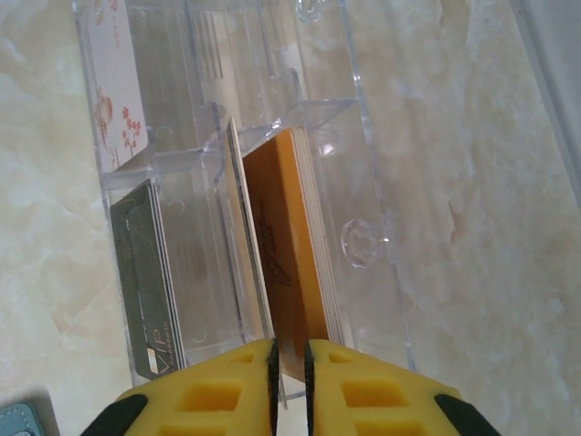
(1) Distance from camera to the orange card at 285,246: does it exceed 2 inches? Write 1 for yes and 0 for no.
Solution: 1
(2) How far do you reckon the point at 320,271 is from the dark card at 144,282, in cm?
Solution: 9 centimeters
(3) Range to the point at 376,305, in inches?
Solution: 9 inches
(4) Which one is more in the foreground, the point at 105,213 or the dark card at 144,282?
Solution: the dark card at 144,282
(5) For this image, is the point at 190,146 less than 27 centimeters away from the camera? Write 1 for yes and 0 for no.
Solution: 1
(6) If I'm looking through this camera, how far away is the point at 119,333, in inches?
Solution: 7 inches
